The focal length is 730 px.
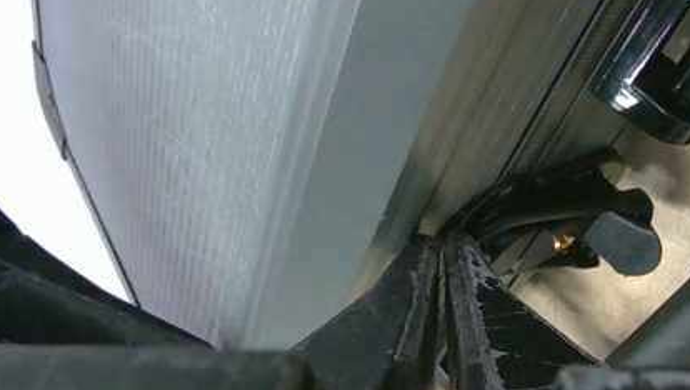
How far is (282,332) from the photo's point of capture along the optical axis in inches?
6.75

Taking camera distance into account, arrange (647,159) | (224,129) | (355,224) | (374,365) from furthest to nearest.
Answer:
1. (647,159)
2. (224,129)
3. (355,224)
4. (374,365)

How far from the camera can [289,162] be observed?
0.138m

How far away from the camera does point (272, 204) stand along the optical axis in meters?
0.151

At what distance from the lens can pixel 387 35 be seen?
102 millimetres

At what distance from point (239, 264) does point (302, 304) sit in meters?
0.026

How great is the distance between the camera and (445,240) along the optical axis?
0.439 feet

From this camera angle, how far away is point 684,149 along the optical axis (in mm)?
173

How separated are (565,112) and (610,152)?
36 millimetres

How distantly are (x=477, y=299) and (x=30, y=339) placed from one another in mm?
156

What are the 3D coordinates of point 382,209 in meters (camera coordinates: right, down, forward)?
(0.007, 0.002, 0.130)

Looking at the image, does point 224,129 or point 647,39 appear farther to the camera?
point 224,129

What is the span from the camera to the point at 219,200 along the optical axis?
179 millimetres

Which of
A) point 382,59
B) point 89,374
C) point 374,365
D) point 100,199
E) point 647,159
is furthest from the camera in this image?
point 100,199

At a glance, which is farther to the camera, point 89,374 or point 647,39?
point 647,39

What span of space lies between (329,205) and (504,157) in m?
0.035

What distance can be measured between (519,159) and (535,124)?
0.012m

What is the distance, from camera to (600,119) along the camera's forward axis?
0.489ft

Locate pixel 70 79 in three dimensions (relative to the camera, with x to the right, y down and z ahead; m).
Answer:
(-0.099, -0.043, 0.277)

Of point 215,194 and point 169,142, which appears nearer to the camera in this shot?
point 215,194

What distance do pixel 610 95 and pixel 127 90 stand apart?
143 mm

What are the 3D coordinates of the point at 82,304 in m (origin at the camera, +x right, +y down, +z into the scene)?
(-0.072, 0.030, 0.216)

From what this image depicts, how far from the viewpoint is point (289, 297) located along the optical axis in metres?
0.161
